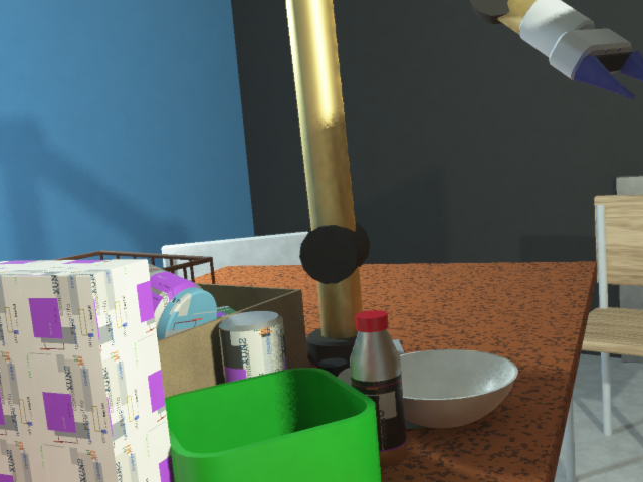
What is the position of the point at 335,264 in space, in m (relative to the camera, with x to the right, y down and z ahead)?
(0.018, 0.031, 0.928)

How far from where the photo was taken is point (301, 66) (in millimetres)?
914

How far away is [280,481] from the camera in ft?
1.843

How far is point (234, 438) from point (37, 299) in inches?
10.59

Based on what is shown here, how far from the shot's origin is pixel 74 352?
513mm

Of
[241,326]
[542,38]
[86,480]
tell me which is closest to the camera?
[86,480]

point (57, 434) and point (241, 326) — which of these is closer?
point (57, 434)

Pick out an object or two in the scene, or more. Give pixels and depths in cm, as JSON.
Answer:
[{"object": "bottle", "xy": [381, 383], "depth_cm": 64.4}, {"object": "bowl", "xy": [453, 382], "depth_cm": 80.7}, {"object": "bin", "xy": [272, 417], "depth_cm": 72.3}]

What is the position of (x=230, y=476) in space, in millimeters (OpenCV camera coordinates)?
(-68, 178, 545)

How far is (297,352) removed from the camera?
87.4 centimetres

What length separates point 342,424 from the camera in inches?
22.79

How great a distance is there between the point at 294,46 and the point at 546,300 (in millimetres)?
614

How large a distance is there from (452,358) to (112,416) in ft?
1.408

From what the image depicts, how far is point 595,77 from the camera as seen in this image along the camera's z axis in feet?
2.671

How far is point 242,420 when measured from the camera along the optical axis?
0.710 m

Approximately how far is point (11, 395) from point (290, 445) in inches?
8.36

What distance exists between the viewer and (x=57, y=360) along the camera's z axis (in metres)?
0.521
